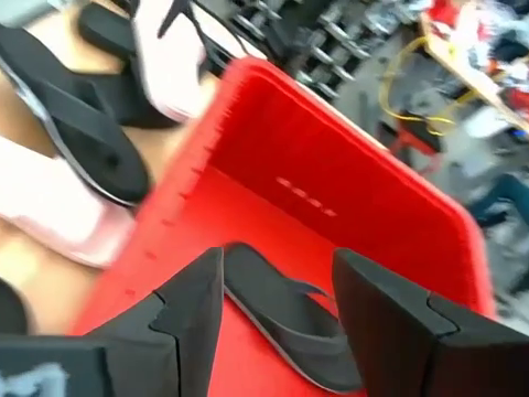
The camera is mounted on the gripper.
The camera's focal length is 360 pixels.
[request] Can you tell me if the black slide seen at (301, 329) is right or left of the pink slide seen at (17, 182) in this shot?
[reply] Right.
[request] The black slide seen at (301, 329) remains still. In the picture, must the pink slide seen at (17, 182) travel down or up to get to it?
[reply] Down.
